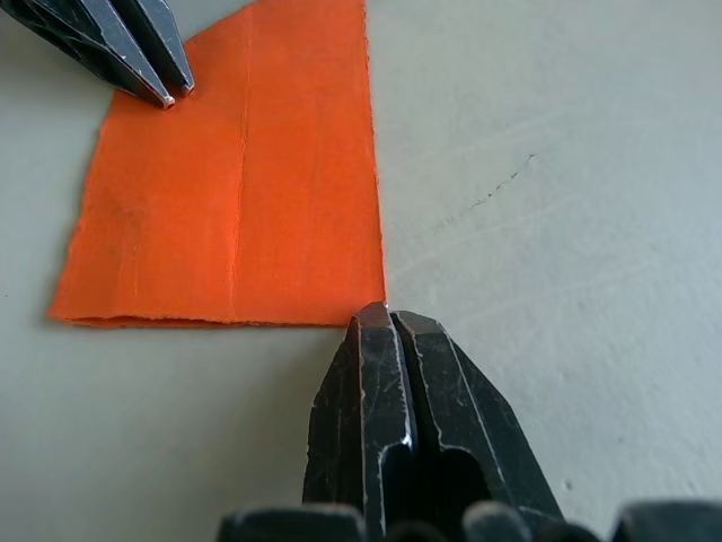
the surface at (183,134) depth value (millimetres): 130
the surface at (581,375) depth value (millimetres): 95
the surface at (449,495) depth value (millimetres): 58
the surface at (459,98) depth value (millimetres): 128
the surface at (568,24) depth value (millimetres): 140
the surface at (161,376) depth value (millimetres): 100
